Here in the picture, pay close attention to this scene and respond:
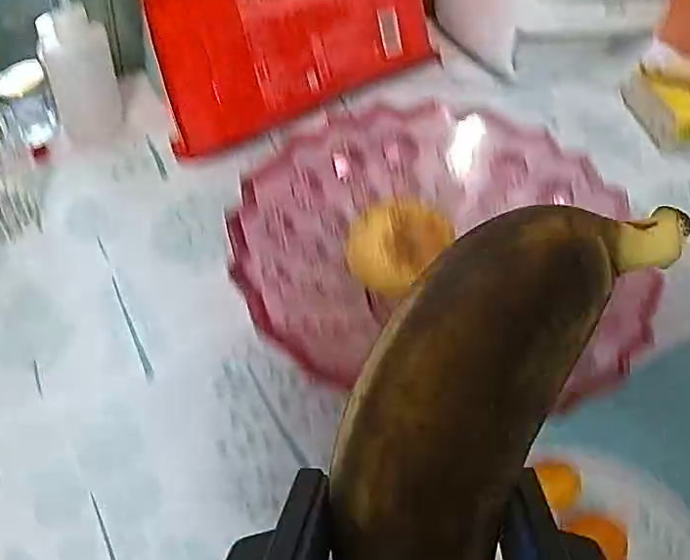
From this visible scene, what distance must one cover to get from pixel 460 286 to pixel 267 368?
29.7cm

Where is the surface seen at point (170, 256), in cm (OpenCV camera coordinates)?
(-13.1, -1.9, 43.7)

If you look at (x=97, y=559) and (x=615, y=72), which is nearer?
(x=97, y=559)

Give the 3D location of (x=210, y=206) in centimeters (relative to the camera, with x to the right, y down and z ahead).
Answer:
(-10.8, -5.9, 47.2)

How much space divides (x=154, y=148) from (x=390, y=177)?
222 millimetres

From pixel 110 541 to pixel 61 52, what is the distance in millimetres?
396

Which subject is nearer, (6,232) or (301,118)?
(6,232)

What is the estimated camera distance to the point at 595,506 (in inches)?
12.59

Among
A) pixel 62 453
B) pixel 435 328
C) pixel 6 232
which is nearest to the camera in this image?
pixel 435 328

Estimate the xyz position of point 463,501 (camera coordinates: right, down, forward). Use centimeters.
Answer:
(1.9, 3.6, 9.2)

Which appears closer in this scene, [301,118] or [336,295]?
[336,295]

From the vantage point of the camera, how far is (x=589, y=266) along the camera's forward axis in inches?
3.92

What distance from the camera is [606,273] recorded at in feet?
0.338

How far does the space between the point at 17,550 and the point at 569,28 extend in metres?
0.647

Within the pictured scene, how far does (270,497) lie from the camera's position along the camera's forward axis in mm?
323

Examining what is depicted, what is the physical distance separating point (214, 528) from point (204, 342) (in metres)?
0.126

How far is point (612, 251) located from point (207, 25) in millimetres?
415

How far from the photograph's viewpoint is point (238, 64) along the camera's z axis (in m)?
0.465

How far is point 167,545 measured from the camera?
0.989 ft

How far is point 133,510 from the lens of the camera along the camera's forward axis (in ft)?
1.029

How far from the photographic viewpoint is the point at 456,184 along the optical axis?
0.459 meters

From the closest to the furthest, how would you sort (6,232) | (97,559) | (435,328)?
(435,328) → (97,559) → (6,232)

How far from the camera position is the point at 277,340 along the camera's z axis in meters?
0.308
